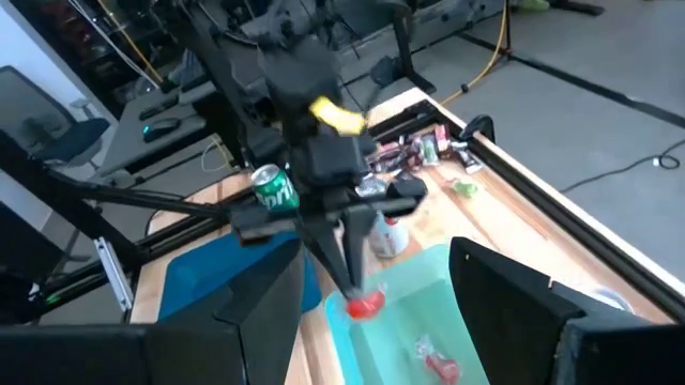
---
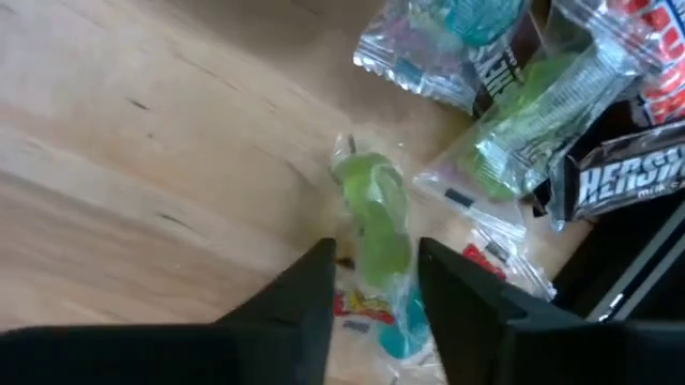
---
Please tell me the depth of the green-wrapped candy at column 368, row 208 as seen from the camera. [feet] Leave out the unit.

0.4

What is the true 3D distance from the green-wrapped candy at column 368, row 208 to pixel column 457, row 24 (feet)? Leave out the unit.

0.2

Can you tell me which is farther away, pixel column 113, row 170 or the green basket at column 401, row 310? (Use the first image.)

pixel column 113, row 170

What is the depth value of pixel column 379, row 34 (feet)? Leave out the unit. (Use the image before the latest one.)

11.9

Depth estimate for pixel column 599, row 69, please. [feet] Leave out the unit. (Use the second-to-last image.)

6.9

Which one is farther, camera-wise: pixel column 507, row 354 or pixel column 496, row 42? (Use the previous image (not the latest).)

pixel column 496, row 42

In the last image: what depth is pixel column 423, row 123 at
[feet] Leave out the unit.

0.4

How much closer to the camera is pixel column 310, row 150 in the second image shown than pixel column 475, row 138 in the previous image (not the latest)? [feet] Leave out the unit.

1.9

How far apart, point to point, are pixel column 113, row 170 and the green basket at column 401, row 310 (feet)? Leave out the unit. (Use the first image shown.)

3.3

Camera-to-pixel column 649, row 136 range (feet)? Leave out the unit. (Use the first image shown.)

5.3

